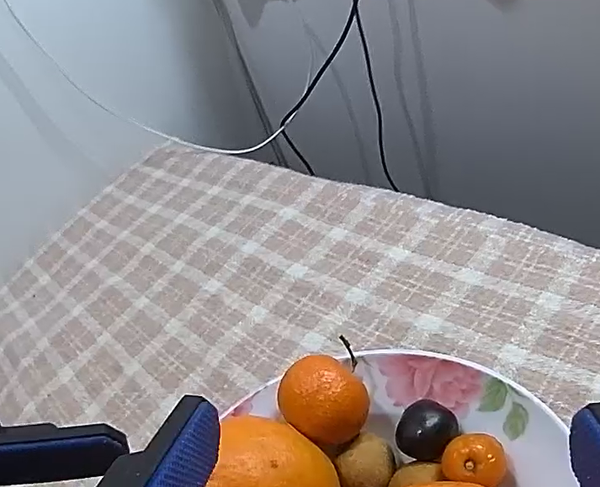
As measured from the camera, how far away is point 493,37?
37.5cm

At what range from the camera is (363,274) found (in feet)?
1.02

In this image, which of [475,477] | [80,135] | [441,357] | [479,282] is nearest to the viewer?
[475,477]

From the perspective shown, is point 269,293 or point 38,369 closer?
point 269,293

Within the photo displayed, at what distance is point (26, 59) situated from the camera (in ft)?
1.48

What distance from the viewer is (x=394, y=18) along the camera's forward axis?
43.4cm

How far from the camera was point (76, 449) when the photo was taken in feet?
0.46

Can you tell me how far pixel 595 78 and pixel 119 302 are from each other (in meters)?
0.40

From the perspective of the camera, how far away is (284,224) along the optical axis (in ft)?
1.22

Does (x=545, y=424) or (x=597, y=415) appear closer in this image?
(x=597, y=415)

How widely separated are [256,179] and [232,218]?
0.05 metres

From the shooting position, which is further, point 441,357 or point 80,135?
point 80,135

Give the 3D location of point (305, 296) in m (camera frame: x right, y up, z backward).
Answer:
(0.003, -0.032, -0.315)

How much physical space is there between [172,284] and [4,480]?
241 millimetres

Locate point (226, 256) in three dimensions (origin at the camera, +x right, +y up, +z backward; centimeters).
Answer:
(-5.3, -0.9, -37.1)

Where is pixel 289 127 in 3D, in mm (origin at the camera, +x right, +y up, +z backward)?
(-17, 150, -663)

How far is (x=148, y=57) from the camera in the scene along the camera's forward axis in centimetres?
55.1

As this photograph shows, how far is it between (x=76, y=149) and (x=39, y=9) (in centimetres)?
15.8

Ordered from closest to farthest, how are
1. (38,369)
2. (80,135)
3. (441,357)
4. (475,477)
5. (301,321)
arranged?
1. (475,477)
2. (441,357)
3. (301,321)
4. (38,369)
5. (80,135)

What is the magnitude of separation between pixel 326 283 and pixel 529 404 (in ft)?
0.53

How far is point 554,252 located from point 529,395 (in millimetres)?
119

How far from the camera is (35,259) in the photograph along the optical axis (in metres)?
0.49

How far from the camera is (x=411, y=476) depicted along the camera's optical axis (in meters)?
0.18
